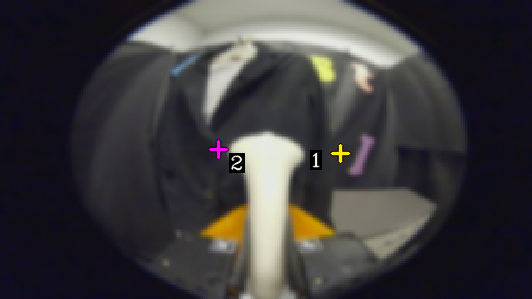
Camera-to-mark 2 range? 22.5 centimeters
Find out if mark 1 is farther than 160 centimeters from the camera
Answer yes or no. no
